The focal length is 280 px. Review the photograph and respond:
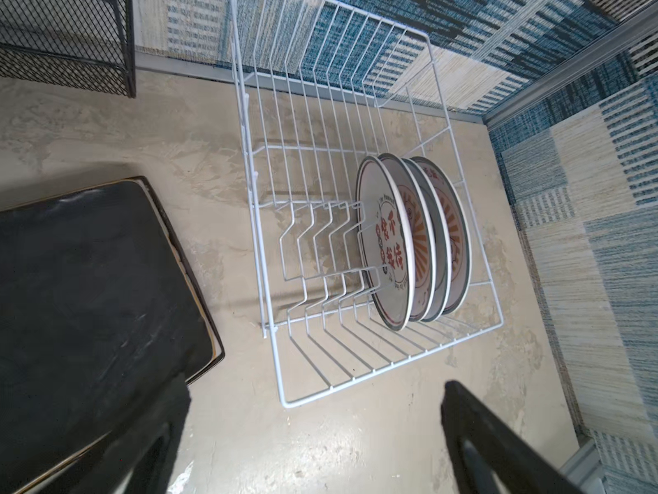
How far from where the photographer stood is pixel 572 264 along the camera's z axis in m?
0.649

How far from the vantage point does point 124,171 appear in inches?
12.17

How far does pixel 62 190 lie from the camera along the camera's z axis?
0.913ft

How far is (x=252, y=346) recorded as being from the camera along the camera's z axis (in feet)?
1.112

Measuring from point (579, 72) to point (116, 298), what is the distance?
889 millimetres

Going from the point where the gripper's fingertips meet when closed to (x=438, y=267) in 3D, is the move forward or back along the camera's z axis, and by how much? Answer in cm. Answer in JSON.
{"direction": "forward", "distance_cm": 19.6}

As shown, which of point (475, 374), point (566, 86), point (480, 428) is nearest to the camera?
point (480, 428)

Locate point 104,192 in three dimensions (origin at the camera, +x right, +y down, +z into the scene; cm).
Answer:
(-22.5, -5.1, 26.2)

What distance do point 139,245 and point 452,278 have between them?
1.083 feet

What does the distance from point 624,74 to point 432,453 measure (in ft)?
2.412

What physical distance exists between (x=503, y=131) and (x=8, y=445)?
98.4 cm

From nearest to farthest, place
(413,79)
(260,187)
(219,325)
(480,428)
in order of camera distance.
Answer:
(480,428)
(219,325)
(260,187)
(413,79)

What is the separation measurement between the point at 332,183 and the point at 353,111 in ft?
0.510

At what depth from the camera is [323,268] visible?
0.411 metres

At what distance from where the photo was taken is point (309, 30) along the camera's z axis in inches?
15.64

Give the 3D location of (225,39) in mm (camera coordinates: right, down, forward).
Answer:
(-148, -277, 378)

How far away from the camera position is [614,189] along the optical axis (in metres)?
0.581

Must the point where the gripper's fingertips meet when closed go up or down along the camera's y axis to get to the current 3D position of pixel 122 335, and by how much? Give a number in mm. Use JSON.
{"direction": "down", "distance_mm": 29}

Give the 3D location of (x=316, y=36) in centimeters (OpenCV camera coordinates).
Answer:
(-1.9, -30.0, 40.9)

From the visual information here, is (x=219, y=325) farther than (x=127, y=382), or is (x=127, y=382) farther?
(x=219, y=325)

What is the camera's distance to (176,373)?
265 millimetres

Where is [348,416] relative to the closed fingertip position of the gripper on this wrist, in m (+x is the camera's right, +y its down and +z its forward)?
(0.031, 0.165, 0.287)

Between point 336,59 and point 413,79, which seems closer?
point 336,59

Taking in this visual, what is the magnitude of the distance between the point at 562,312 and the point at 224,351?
0.752 m

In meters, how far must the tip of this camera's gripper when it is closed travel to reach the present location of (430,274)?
0.215

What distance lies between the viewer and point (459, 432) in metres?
0.092
